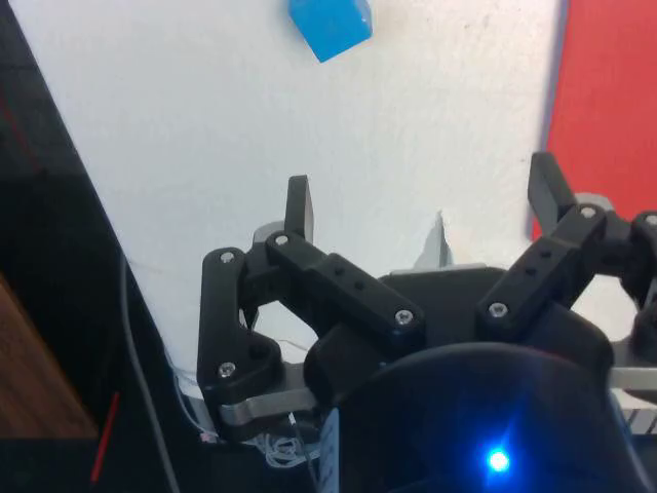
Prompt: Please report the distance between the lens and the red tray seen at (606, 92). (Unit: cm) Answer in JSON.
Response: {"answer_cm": 57.6}

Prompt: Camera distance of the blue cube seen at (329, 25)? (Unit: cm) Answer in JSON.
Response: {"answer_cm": 48.8}

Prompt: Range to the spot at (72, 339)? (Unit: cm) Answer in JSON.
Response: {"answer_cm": 218.0}

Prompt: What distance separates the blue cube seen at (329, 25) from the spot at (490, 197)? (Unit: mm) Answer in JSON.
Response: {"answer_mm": 279}

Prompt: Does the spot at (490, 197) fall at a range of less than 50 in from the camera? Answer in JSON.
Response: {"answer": true}

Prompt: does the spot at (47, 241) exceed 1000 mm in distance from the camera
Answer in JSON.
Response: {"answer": true}

